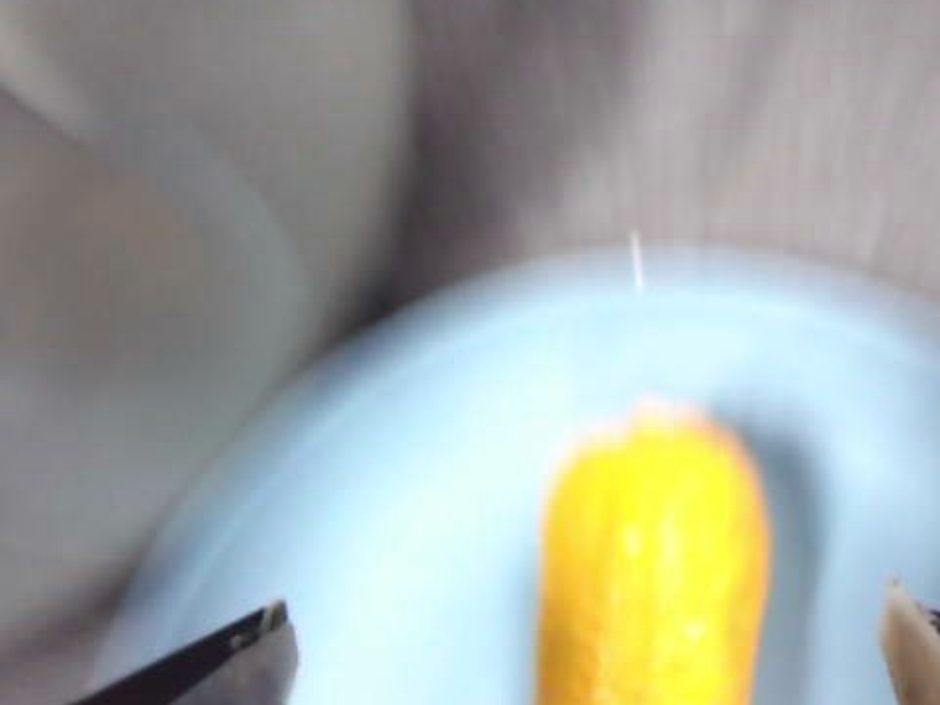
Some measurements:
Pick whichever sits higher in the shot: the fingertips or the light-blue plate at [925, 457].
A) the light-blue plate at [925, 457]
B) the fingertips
A)
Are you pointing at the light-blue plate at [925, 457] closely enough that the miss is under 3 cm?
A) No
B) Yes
A)
